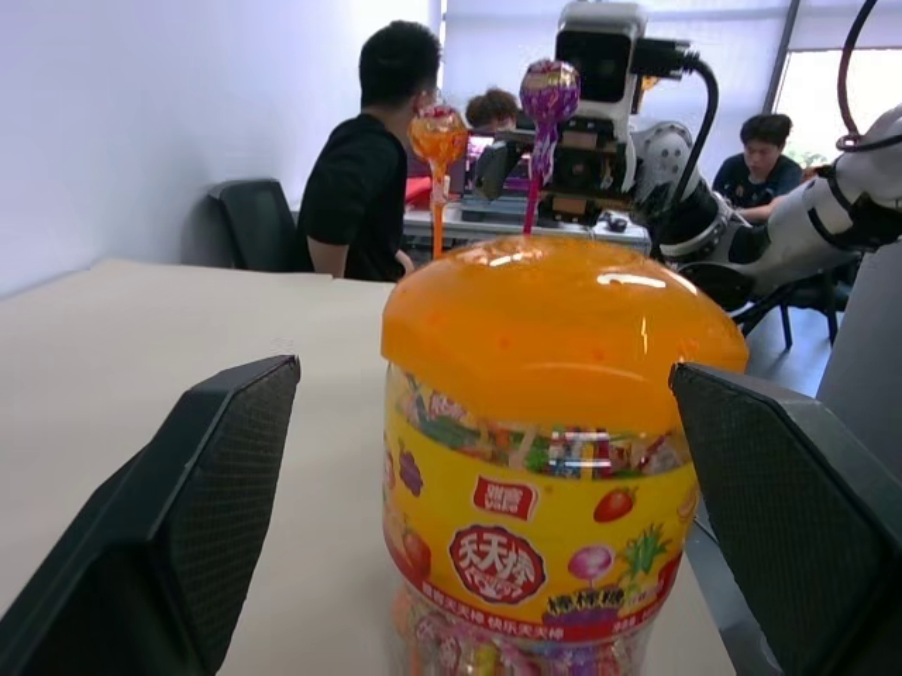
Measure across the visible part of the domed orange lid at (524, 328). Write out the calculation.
Actual size: about 12.1 cm
Edge pixels: (383, 317), (744, 346)
Size in the image = sqrt((744 - 383)^2 + (346 - 317)^2) = 362 px
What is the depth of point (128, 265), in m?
0.889
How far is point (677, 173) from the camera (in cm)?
42.2
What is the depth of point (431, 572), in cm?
20.3
